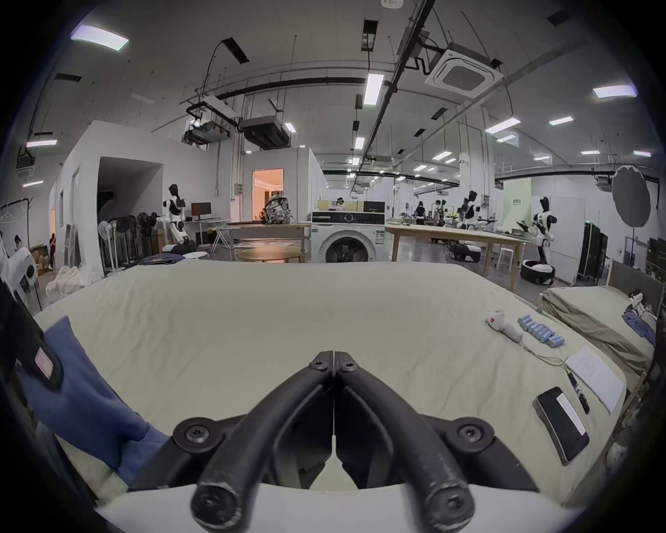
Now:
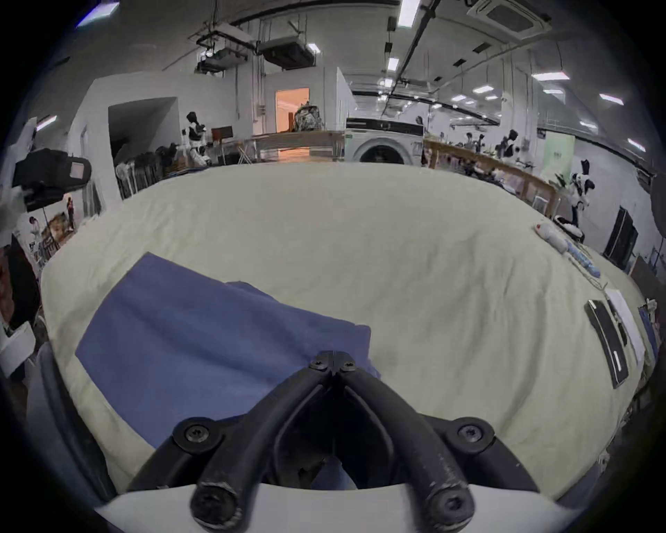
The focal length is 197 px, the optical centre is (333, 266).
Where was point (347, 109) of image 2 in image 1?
[318, 188]
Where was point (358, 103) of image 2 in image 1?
[328, 182]
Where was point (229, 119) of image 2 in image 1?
[208, 195]
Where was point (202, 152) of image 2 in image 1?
[180, 227]
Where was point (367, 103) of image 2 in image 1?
[338, 181]
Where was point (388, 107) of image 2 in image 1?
[356, 183]
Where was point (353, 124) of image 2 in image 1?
[318, 218]
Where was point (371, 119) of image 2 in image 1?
[334, 211]
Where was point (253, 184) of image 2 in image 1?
[220, 302]
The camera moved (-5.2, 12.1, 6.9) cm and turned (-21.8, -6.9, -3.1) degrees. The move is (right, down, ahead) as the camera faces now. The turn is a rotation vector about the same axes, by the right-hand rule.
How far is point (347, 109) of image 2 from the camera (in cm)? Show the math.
Same point in image 1: (318, 188)
Lens distortion: too large to triangulate
Estimated depth: about 612.8 cm
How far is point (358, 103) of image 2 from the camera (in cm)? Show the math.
Same point in image 1: (328, 182)
Lens distortion: too large to triangulate
Estimated depth: about 606.2 cm
